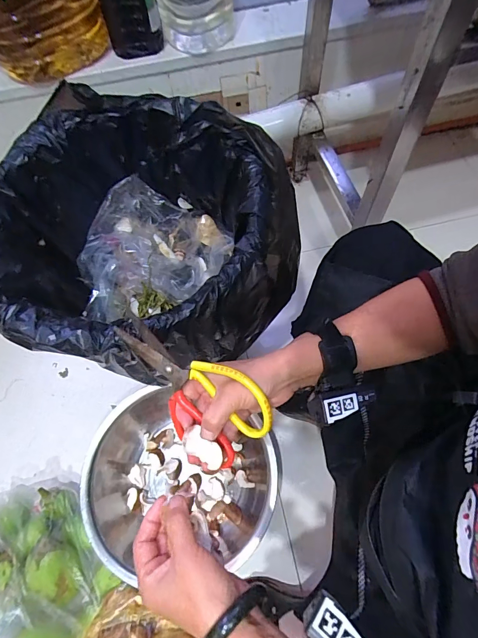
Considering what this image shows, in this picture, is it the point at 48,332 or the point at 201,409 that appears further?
the point at 48,332

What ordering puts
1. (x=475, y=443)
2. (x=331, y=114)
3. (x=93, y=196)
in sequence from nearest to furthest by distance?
(x=475, y=443)
(x=93, y=196)
(x=331, y=114)

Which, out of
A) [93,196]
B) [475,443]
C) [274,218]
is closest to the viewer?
[475,443]

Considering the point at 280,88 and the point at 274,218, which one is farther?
the point at 280,88

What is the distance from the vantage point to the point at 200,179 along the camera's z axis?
0.62 metres

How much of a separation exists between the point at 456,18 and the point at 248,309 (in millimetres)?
443

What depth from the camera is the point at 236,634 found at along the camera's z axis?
0.868 feet

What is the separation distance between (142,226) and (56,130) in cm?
21.3

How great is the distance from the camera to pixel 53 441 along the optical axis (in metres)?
0.82

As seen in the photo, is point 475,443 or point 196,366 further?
point 196,366

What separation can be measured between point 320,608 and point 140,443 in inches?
23.31

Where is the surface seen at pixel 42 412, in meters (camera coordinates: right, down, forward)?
(-0.477, 0.226, 0.853)

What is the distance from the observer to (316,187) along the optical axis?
1091mm

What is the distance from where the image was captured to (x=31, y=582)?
1.987 feet

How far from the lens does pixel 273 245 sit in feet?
1.73

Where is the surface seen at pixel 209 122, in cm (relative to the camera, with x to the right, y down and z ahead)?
(-4.4, -29.6, 52.9)

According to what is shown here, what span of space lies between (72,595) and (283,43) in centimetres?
124.3

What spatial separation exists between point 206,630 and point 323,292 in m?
0.34

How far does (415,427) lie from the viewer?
1.346 ft

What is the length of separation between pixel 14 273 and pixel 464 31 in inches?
25.78

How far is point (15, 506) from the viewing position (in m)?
0.62

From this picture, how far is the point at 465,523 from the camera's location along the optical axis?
0.815 feet

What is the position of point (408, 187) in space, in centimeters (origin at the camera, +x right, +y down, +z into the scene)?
(55.2, -42.7, 114.6)
